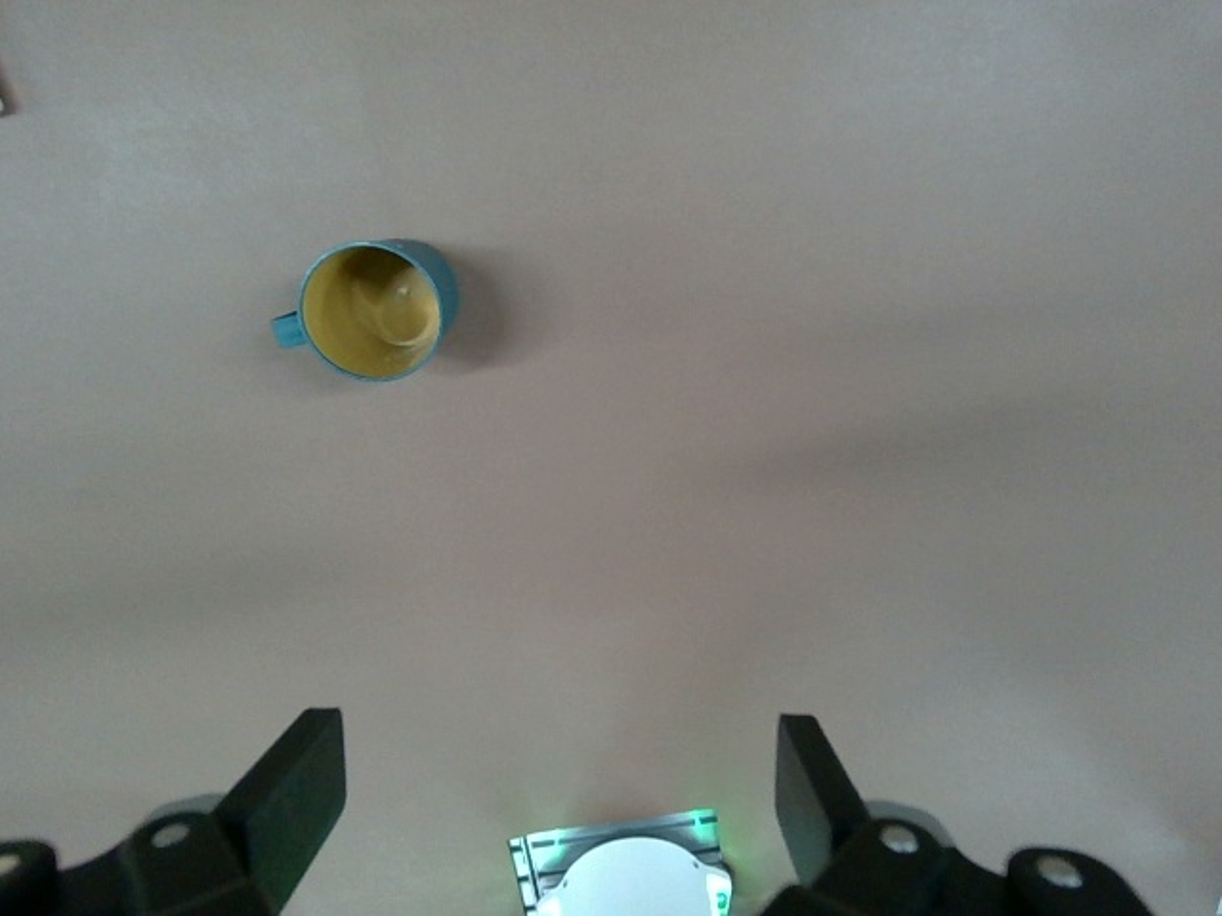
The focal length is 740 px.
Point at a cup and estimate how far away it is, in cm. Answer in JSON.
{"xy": [375, 313], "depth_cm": 51.8}
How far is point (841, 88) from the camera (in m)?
0.486
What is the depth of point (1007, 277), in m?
0.537
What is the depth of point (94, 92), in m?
0.460
